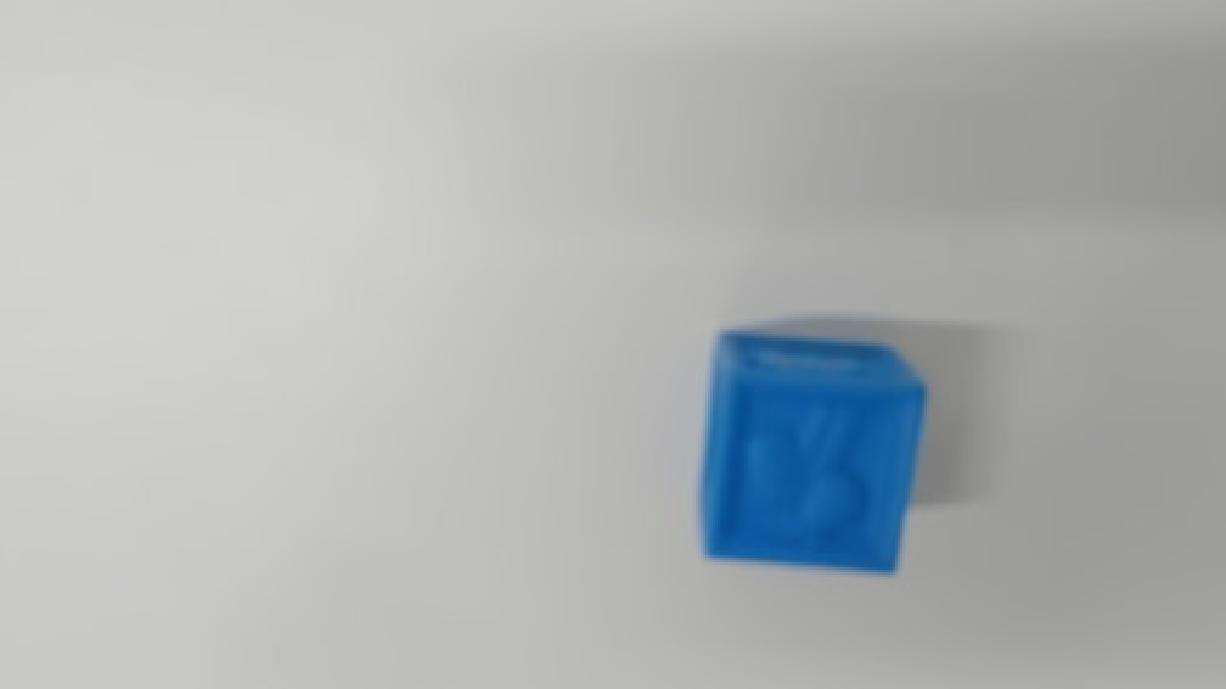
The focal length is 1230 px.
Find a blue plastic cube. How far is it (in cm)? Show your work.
Pixel: (816, 419)
Opposite edges: (709, 442), (915, 461)
Span in pixels = √((915 - 709)² + (461 - 442)²) = 207 px
True span ≈ 5.6 cm
Depth = focal length · true span / span in pixels = 1230 · 5.6 / 207 = 33.3 cm
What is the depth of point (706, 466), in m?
0.358
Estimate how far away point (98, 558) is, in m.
0.387
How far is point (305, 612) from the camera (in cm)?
39.3
